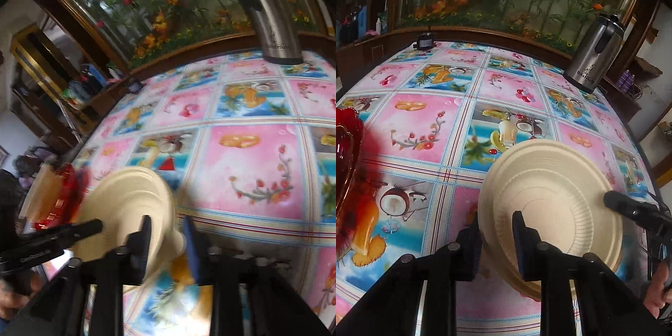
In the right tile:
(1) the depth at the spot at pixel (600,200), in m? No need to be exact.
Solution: Roughly 0.15 metres from the viewpoint.
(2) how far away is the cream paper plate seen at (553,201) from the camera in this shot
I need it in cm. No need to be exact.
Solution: I'd estimate 17 centimetres.
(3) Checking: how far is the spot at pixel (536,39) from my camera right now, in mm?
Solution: It's 920 millimetres away.
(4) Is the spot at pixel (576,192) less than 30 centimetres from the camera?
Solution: Yes.
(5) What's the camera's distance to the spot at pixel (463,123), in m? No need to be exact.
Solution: 0.20 metres.
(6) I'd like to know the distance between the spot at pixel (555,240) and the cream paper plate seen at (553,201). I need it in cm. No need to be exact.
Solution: Roughly 4 centimetres in a straight line.
